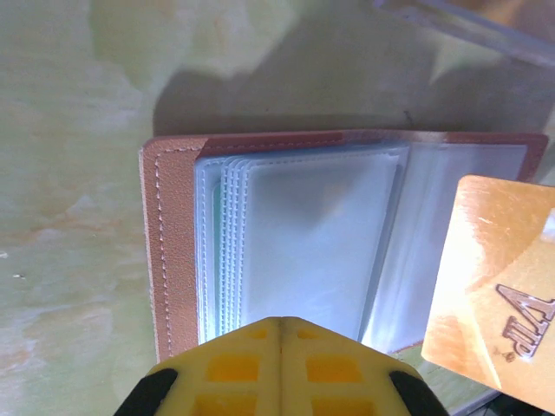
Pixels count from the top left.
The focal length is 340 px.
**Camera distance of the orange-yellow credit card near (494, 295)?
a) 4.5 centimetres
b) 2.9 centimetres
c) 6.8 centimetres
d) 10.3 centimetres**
d) 10.3 centimetres

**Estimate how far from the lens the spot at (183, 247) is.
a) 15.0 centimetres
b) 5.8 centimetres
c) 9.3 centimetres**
c) 9.3 centimetres

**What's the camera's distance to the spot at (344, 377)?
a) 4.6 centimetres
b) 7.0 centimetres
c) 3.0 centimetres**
b) 7.0 centimetres

